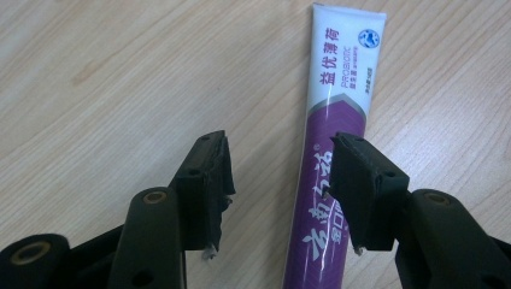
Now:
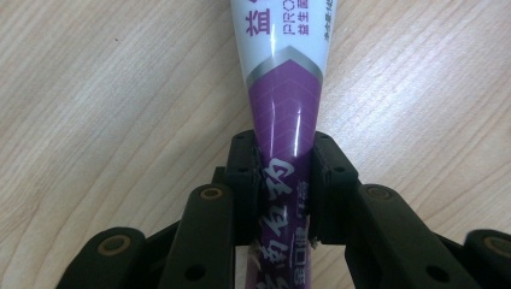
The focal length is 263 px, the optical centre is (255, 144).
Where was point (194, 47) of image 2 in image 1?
[267, 94]
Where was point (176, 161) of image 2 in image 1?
[248, 171]
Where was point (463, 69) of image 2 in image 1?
[457, 113]
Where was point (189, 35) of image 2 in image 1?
[265, 87]
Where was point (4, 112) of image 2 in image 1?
[138, 132]
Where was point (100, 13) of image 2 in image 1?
[210, 73]
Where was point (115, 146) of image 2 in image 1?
hidden
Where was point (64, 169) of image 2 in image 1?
[168, 173]
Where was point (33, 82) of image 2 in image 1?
[160, 113]
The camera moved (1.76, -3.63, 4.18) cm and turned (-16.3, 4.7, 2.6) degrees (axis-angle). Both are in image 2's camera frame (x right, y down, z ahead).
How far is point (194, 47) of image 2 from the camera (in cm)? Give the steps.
Match in image 1: (267, 94)
Lens distortion: small
Corrected for the turn = (267, 94) rotated by (16.3, -4.7, -2.6) degrees = (241, 10)
Disparity in x = 241 − 194 = 47 px
Pixels from centre = 241 − 255 = -14 px
Depth = (focal length × move right − pixels from centre × move ahead) ÷ disparity = (263 × 1.76 − (-14) × 4.18) ÷ 47 = (462.88 − (-58.52)) ÷ 47 = 521.4 ÷ 47 = 11.1 cm
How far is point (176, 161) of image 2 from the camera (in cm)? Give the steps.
Match in image 1: (248, 171)
Lens distortion: small
Corrected for the turn = (248, 171) rotated by (16.3, -4.7, -2.6) degrees = (225, 96)
Disparity in y = 96 − 161 = -65 px
Pixels from centre = 96 − 144 = -48 px
Depth = (focal length × move down − pixels from centre × move ahead) ÷ disparity = (263 × (-3.63) − (-48) × 4.18) ÷ (-65) = (-954.69 − (-200.64)) ÷ (-65) = -754.05 ÷ (-65) = 11.6 cm
